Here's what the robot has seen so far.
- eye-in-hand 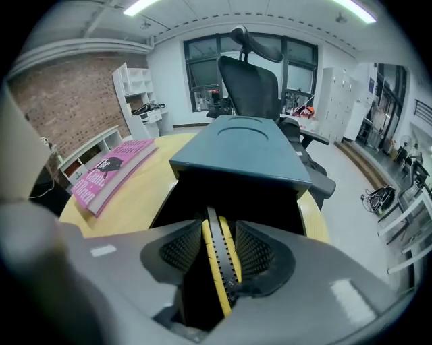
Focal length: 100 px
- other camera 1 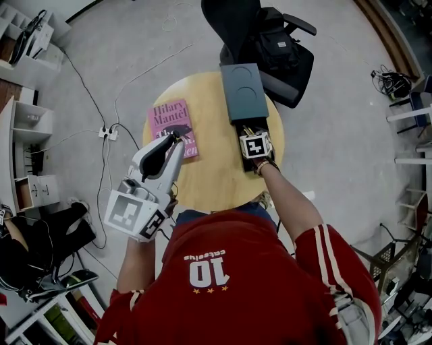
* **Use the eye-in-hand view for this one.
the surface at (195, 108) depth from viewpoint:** 2.82m.
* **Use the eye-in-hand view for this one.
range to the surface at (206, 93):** 2.50m.
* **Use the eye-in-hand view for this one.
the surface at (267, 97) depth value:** 0.49m.
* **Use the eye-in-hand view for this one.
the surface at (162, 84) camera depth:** 2.18m.
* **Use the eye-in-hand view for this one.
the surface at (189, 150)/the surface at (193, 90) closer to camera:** The surface at (189, 150).
